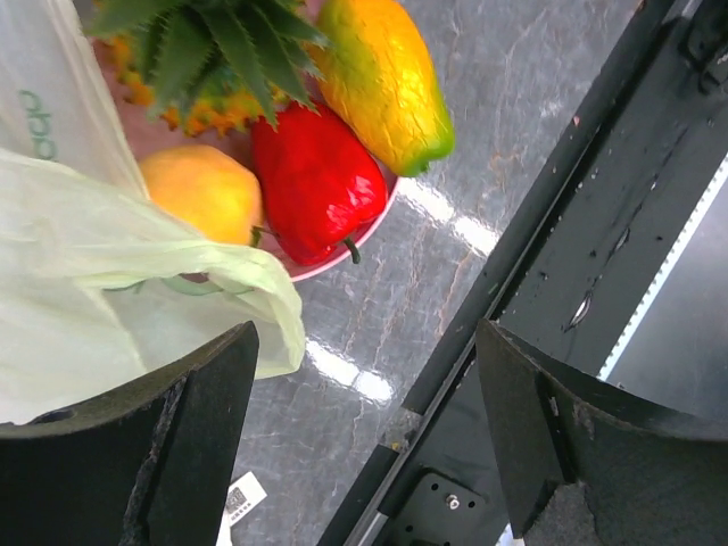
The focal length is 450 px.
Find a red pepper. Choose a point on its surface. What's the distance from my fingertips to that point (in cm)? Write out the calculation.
Where the fingertips would meet: pixel (365, 330), depth ≈ 14.9 cm
Red pepper: pixel (320, 183), depth ≈ 24.6 cm
Forward = object depth - fingertip depth = 24.6 - 14.9 = 9.7 cm
Right of the fingertips ≈ -2.6 cm
Down from the fingertips ≈ -6.9 cm
Straight-line distance = √(forward² + right² + down²) = √(9.7² + (-2.6)² + (-6.9)²) = 12.2 cm
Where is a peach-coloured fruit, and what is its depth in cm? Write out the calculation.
Position in the image: (206, 188)
Edges: (150, 155), (260, 222)
Span in the image = √((260 - 150)² + (222 - 155)²) = 129 px
Real span ≈ 6.5 cm
Distance from the camera = focal length × real span / span in the image = 450 × 6.5 / 129 = 22.7 cm
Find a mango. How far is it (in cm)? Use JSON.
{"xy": [381, 80], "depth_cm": 23.6}
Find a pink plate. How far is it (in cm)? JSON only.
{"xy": [319, 267], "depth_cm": 29.3}
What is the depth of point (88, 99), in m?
0.201
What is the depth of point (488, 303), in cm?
38.5
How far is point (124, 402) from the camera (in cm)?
8.1
